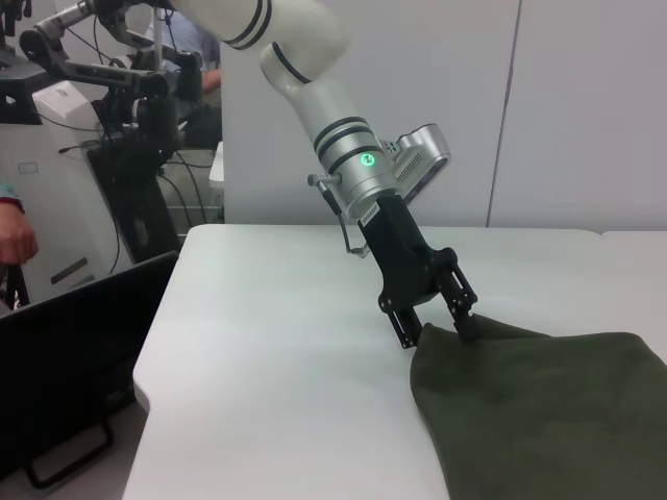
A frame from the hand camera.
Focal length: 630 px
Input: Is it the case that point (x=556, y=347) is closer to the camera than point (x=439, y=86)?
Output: Yep
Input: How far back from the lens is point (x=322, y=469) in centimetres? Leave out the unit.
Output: 43.8
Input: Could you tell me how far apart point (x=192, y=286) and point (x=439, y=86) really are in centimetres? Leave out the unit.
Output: 43.7
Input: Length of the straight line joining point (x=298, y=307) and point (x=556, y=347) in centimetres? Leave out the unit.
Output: 25.7
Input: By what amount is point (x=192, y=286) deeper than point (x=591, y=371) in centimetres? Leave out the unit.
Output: 16.0
